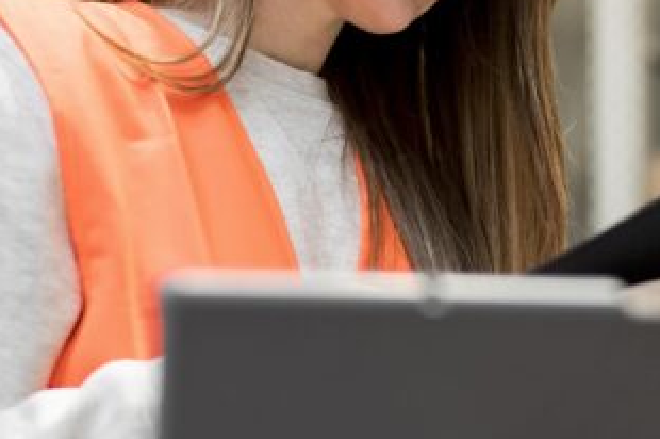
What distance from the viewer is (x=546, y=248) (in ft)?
6.68

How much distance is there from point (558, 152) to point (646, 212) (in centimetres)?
88

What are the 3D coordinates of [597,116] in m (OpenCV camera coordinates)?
(0.70, -0.27, 5.16)

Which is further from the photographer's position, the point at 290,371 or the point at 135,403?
the point at 135,403

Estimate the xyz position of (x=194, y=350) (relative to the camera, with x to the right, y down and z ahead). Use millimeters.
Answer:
(-57, 55, 841)

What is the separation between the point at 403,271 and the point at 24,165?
50 cm

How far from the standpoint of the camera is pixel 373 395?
876mm

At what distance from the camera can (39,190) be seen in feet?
4.78

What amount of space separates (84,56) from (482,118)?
1.90ft

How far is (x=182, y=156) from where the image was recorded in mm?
1570

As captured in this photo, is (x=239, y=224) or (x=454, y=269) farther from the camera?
(x=454, y=269)

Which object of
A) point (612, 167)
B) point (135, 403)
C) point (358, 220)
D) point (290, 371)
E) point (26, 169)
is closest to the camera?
point (290, 371)

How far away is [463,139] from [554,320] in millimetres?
1117

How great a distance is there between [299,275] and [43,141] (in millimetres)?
233

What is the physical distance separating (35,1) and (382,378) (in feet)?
2.63

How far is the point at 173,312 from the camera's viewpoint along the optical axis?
84cm

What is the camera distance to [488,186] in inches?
78.3

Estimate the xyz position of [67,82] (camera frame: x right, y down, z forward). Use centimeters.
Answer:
(-20, -10, 152)

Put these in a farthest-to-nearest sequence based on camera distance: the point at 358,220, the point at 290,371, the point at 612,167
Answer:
1. the point at 612,167
2. the point at 358,220
3. the point at 290,371

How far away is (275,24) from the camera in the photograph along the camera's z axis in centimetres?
186

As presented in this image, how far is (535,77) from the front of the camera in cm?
205

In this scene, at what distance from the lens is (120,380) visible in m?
1.16

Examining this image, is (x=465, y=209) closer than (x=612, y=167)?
Yes
